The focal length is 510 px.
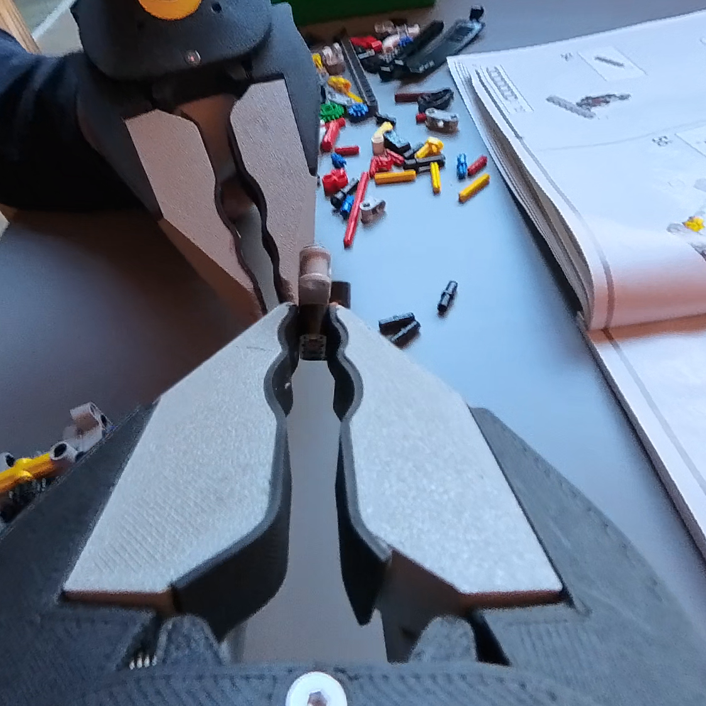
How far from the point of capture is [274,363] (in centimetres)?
10.6

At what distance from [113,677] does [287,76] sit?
20.4 centimetres

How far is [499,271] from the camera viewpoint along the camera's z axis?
24.5 cm

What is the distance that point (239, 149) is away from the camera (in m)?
0.190

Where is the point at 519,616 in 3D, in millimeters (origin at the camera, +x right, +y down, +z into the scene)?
(20, 32, 63)

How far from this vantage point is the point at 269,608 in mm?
162

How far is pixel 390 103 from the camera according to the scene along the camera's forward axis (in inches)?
14.12

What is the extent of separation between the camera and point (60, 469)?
17.9 centimetres

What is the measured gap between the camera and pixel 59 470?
0.180 meters

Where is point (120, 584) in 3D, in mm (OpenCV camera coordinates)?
(-30, 29, 62)

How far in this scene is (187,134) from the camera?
188 millimetres

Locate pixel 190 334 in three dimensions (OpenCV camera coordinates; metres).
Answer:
(-0.081, -0.009, 0.243)

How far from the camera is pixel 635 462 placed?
0.181m

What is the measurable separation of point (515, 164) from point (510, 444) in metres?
0.236

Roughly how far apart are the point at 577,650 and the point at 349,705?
28 millimetres
